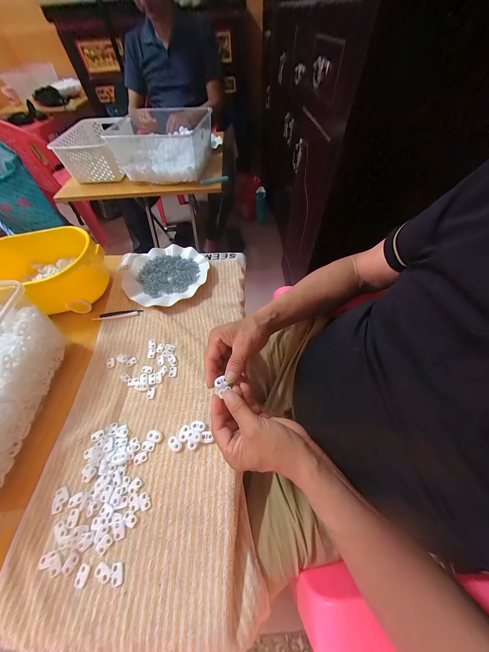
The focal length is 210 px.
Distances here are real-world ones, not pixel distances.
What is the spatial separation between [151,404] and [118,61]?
166.0 centimetres

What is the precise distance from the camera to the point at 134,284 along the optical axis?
1.492 feet

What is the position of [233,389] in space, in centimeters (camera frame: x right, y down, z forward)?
(-1.5, 8.7, 28.2)

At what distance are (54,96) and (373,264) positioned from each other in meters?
2.426

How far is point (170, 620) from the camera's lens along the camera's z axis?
0.217 m

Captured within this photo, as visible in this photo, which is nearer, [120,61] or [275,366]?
[275,366]

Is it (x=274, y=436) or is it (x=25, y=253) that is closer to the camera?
(x=274, y=436)

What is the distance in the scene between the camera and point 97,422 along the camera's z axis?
1.051 ft

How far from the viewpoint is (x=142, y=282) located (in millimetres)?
462

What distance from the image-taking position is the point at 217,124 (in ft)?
3.718

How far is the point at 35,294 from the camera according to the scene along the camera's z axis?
0.365m

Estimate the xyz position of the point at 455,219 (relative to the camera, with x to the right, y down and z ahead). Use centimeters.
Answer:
(21.9, -11.1, 21.4)

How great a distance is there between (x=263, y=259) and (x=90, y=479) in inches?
66.26

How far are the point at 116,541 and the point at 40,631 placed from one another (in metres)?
0.092

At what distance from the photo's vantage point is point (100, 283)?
43.1cm

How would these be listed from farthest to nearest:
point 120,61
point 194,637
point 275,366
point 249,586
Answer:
point 120,61
point 275,366
point 249,586
point 194,637

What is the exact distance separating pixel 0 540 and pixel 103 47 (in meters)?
1.817

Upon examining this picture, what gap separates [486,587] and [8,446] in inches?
23.80

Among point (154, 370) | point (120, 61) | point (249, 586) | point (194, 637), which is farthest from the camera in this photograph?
point (120, 61)

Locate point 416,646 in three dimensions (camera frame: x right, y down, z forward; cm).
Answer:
(14.2, 26.4, 17.0)

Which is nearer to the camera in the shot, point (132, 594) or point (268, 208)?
point (132, 594)

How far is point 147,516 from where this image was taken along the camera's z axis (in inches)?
10.24

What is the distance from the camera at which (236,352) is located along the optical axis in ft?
0.957
